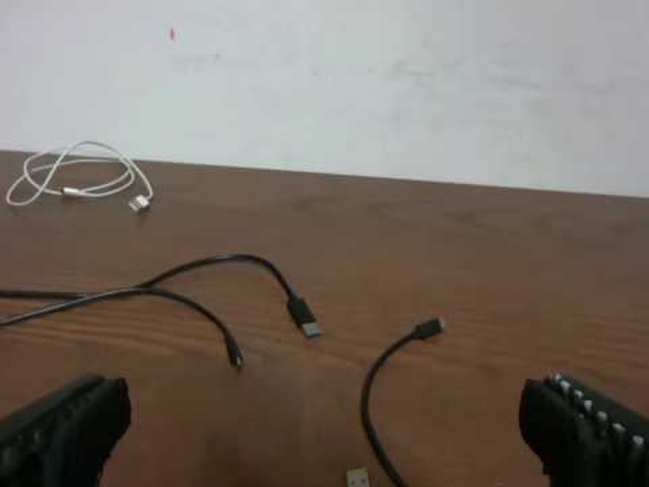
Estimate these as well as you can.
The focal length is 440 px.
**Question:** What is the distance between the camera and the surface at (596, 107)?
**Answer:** 55.9 cm

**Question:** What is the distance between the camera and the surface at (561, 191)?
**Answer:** 61.6 cm

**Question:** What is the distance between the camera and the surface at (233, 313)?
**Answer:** 35.8 cm

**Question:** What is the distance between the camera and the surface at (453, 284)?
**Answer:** 41.1 cm

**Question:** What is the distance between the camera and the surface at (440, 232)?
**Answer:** 49.5 cm

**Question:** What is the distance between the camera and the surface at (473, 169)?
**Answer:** 60.5 cm

